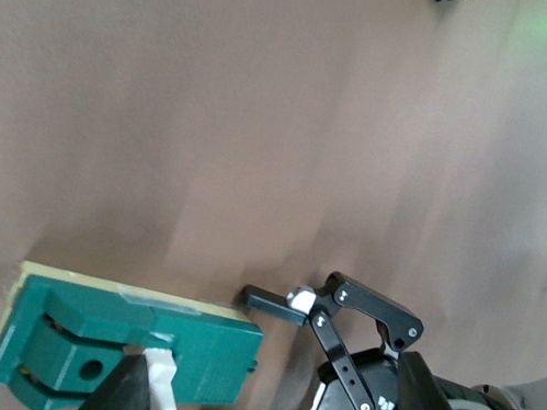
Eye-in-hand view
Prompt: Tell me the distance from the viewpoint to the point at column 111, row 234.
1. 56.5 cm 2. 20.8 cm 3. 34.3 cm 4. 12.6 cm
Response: 2

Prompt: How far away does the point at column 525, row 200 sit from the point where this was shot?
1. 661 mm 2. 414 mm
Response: 2

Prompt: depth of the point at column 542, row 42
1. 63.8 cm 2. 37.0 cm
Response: 2

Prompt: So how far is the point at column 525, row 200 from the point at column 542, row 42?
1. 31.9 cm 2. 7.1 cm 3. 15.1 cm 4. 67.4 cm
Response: 3

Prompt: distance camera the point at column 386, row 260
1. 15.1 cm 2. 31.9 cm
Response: 2

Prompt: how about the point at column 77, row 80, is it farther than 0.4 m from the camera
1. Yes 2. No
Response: 2

